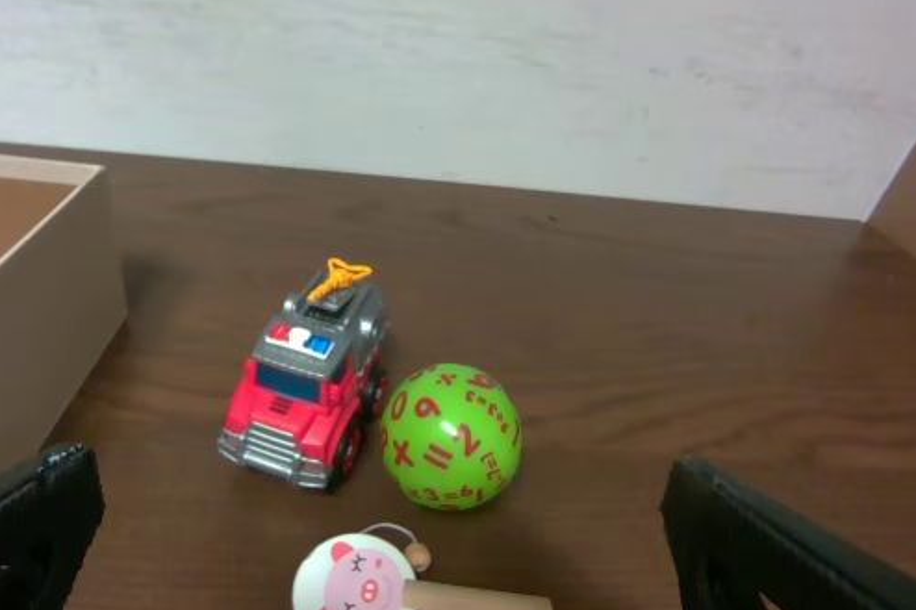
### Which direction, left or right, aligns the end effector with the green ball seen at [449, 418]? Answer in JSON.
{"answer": "right"}

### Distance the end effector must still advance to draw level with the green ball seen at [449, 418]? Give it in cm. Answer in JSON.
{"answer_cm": 13.4}

